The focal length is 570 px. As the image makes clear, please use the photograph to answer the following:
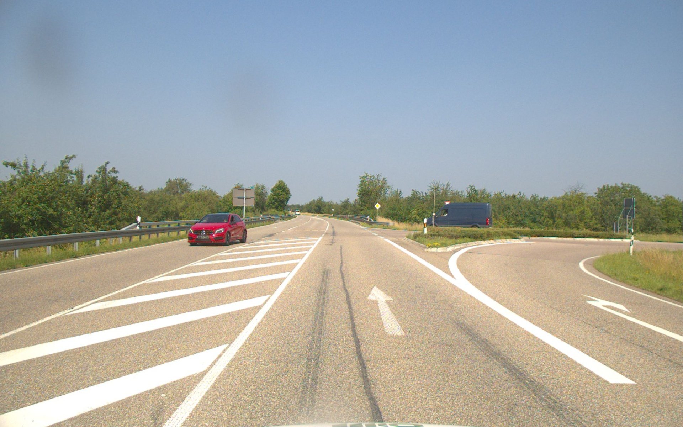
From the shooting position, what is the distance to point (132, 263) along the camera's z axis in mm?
17220

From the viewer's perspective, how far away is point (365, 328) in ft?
25.7

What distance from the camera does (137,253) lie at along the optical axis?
22.0 metres

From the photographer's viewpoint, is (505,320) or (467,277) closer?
(505,320)

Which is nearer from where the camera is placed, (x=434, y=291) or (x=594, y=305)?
(x=594, y=305)

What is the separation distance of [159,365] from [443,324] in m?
4.09

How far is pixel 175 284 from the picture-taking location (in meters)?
12.2

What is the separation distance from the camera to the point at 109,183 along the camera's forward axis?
35.4 metres

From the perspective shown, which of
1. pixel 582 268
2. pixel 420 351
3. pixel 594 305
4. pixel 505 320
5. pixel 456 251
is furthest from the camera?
pixel 456 251

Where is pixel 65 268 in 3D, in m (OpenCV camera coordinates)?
(-7.76, 1.52, 15.81)

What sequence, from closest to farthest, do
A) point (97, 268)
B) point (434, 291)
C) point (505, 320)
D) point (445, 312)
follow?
point (505, 320)
point (445, 312)
point (434, 291)
point (97, 268)

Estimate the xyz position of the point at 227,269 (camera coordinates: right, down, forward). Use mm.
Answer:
(-3291, 1540, 15748)

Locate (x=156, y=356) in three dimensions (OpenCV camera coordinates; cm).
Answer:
(-206, 151, 621)

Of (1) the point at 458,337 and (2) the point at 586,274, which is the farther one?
(2) the point at 586,274

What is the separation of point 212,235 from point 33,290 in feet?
49.2

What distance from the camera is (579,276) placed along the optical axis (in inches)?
658

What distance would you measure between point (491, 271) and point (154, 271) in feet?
30.7

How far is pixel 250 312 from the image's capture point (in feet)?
29.4

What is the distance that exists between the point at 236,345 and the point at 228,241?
20188 mm

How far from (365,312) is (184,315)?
278 cm

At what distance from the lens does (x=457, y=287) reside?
12.6 m

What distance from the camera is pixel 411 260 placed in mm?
19479

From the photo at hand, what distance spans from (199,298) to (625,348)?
22.6 feet
